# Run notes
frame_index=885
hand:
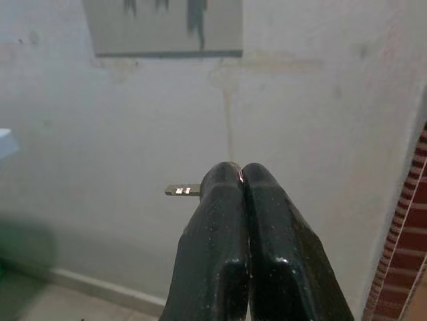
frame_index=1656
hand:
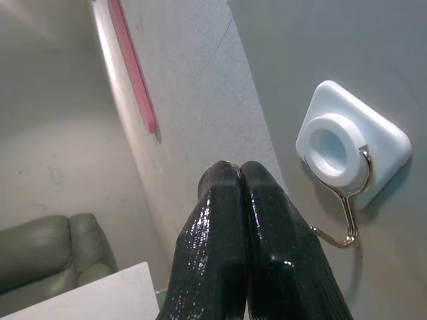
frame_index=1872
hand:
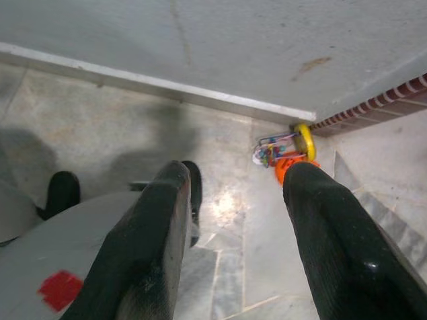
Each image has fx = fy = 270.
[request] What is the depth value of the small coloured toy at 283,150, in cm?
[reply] Roughly 61.6 centimeters.
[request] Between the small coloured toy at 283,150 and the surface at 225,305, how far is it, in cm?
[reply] About 38.3 centimeters apart.
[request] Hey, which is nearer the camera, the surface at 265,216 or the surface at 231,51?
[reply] The surface at 231,51 sits closer.
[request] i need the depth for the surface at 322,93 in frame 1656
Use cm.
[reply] Close to 10.6 centimeters.
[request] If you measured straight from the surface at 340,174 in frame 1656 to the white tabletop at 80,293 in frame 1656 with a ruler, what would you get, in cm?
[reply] Somewhere around 103.2 centimeters.
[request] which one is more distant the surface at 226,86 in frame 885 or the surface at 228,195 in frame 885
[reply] That's the surface at 226,86 in frame 885.
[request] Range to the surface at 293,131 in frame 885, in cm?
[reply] It's about 45.0 centimeters away.
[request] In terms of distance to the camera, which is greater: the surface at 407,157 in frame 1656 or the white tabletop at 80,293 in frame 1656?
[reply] The white tabletop at 80,293 in frame 1656 is deeper.
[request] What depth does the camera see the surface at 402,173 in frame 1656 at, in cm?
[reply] Maybe 8.7 centimeters.
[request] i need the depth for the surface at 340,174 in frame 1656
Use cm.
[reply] 10.1 centimeters from the camera.
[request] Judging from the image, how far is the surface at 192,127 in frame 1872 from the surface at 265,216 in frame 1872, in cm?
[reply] About 26.7 centimeters, straight-line.
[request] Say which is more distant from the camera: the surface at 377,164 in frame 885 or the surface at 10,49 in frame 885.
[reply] The surface at 10,49 in frame 885 is farther.
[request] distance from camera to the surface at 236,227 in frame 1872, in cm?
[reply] Maybe 62.8 centimeters.
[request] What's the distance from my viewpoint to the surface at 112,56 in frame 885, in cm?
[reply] About 49.4 centimeters from the camera.
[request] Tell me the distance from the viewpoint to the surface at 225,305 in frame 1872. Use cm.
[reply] Looks like 62.7 centimeters.
